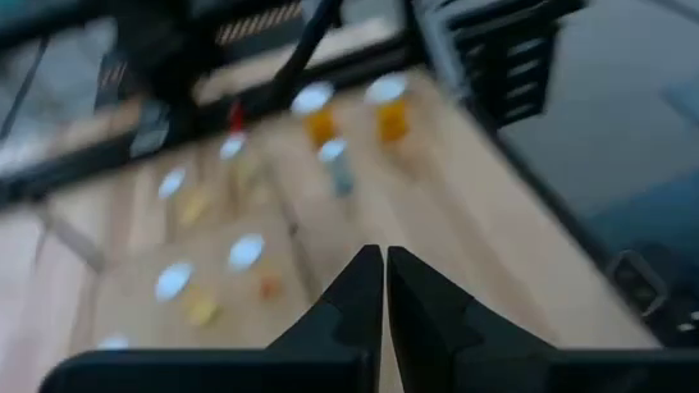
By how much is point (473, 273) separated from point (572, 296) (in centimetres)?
8.5

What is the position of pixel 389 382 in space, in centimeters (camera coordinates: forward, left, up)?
(34.1, -3.3, -15.2)

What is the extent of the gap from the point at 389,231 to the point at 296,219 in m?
0.11

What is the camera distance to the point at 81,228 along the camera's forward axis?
0.53 metres

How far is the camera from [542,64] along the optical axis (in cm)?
67.8

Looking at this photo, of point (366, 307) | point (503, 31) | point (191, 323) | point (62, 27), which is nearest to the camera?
point (366, 307)

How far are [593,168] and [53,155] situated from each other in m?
1.54

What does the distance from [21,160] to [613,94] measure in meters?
1.92

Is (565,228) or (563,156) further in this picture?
(563,156)

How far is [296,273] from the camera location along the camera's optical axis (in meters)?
0.38

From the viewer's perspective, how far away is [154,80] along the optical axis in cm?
52.3

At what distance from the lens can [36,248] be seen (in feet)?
1.72

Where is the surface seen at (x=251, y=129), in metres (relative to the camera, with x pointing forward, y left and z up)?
(0.600, 0.142, 0.097)

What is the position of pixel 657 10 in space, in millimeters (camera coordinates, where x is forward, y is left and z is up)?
(1967, -1478, 892)

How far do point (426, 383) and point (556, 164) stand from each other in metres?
1.60

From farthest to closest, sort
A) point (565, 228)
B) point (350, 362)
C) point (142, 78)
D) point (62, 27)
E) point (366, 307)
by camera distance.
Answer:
point (62, 27), point (142, 78), point (565, 228), point (366, 307), point (350, 362)

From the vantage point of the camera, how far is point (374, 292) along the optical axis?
7.7cm

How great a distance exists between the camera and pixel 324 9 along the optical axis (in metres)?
0.53

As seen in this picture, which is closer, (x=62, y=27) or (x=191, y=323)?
(x=191, y=323)

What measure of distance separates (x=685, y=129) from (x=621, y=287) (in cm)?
153.8

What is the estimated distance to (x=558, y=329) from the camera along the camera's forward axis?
1.125ft

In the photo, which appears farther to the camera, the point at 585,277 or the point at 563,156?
the point at 563,156

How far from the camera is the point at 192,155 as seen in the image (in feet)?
1.93
